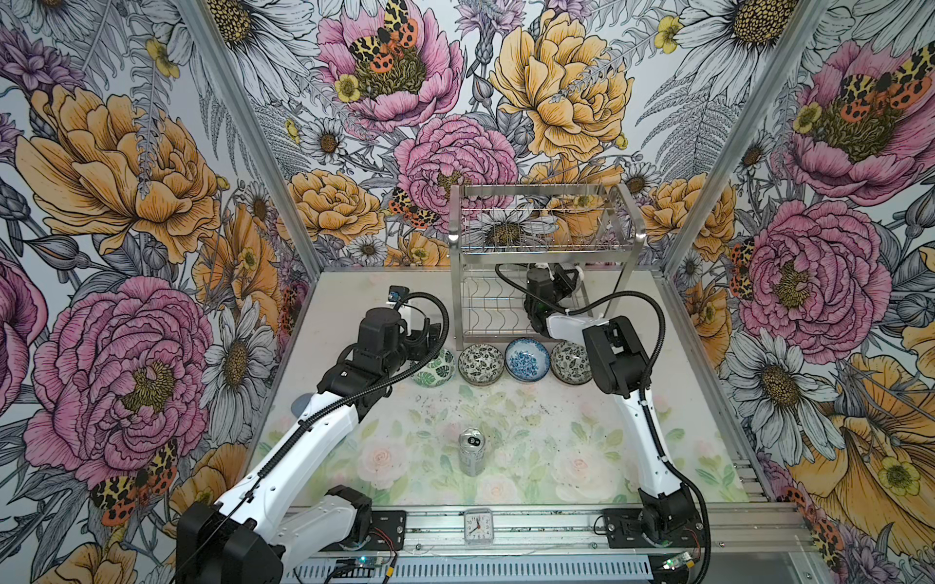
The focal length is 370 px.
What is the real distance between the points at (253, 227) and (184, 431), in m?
0.485
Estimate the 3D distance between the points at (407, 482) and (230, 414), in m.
0.430
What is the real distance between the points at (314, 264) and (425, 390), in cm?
59.3
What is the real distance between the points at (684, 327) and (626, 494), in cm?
55.8
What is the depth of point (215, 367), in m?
0.789
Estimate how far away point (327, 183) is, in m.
1.016
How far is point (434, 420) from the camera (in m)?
0.902
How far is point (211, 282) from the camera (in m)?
0.772
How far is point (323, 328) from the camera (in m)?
1.068
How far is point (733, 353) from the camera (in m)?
0.984
